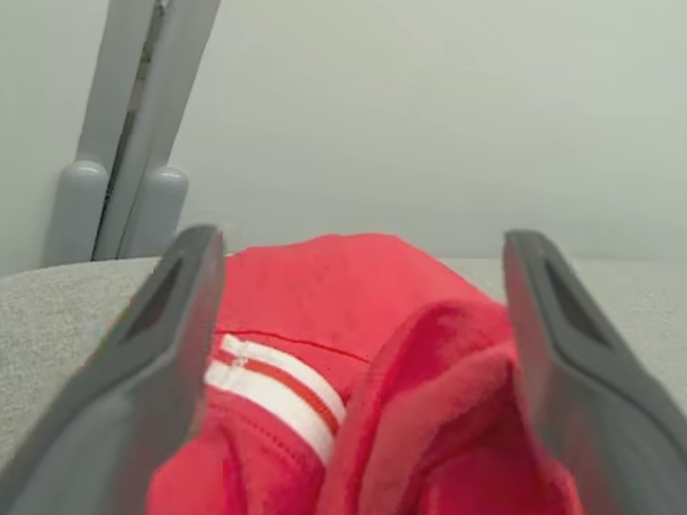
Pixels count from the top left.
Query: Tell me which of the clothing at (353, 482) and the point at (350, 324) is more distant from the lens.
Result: The point at (350, 324)
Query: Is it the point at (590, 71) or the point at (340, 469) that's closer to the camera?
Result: The point at (340, 469)
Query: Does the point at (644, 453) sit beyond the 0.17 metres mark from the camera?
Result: No
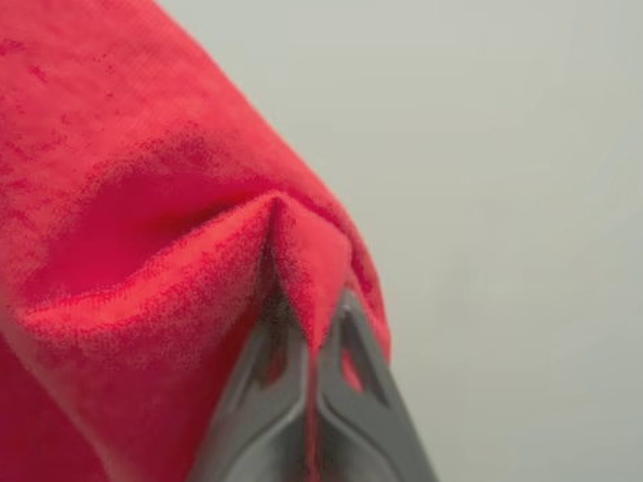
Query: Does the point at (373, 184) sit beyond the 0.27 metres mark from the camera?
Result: Yes
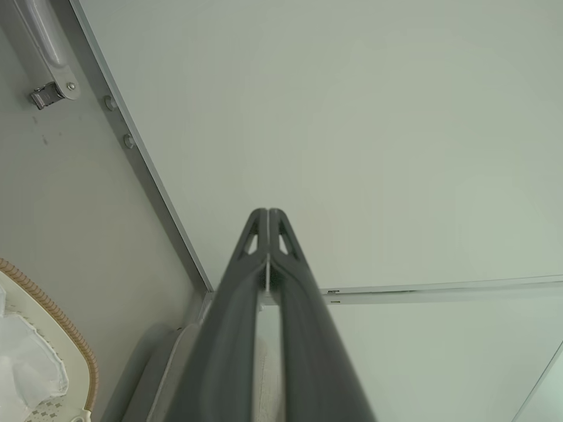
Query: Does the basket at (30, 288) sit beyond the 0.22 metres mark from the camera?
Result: Yes
